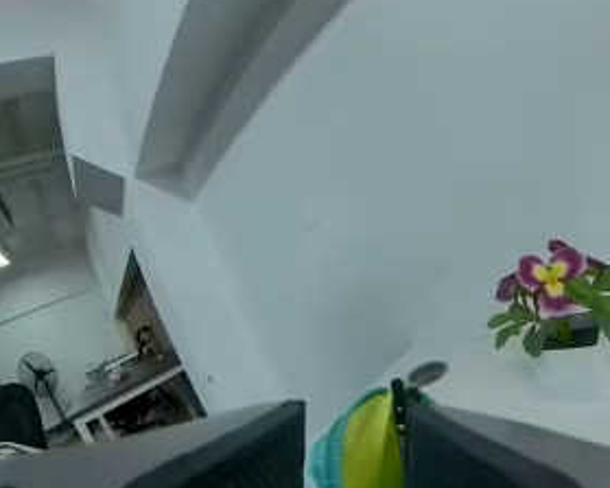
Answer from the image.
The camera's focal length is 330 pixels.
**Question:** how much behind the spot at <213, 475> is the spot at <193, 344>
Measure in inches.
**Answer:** Roughly 39.4 in

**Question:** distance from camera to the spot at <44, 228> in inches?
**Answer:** Roughly 161.0 in

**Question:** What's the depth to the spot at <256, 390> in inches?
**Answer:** Roughly 43.4 in

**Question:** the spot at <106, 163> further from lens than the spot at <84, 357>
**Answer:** No

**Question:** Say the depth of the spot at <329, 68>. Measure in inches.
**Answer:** Roughly 20.5 in

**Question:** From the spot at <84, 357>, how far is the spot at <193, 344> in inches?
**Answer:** Roughly 179.2 in

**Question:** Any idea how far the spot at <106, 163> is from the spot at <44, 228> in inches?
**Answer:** Roughly 166.2 in

